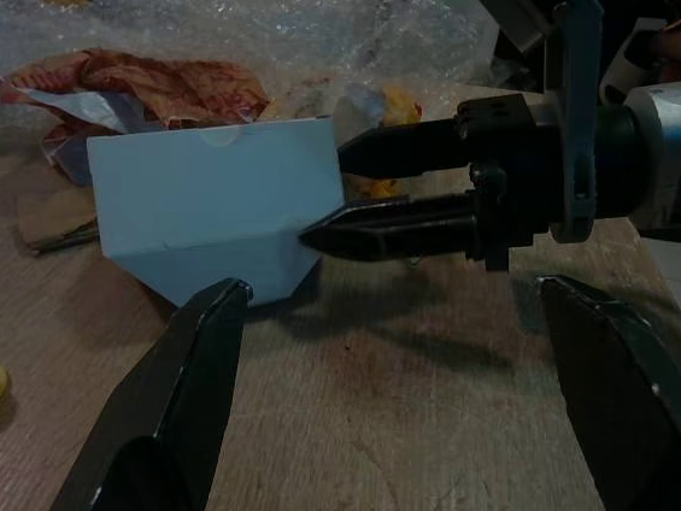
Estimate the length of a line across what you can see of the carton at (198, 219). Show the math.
True span ≈ 9.5 cm
Endpoints: (99, 228), (342, 206)
Span in pixels = √((342 − 99)² + (228 − 206)²) = 244 px
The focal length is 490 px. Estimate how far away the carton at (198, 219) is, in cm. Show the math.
Depth = focal length × true span / span in pixels = 490 × 9.5 / 244 = 19.1 cm
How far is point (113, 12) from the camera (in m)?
0.311
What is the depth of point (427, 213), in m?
0.199
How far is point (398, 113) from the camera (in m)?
0.297
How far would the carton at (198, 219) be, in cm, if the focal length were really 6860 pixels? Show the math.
Depth = focal length × true span / span in pixels = 6860 × 9.5 / 244 = 267.1 cm
